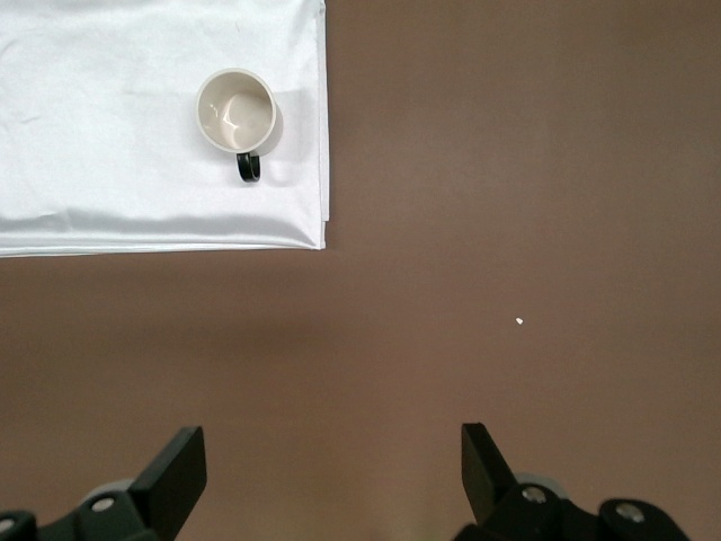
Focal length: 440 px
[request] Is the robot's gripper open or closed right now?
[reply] The gripper is open, with its jaws spread well apart.
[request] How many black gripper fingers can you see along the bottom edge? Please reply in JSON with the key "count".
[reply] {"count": 2}
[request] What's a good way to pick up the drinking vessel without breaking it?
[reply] Grip it gently by its handle or rim and lift it straight up, since it may chip if knocked or dropped.
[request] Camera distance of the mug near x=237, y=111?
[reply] 0.584 m
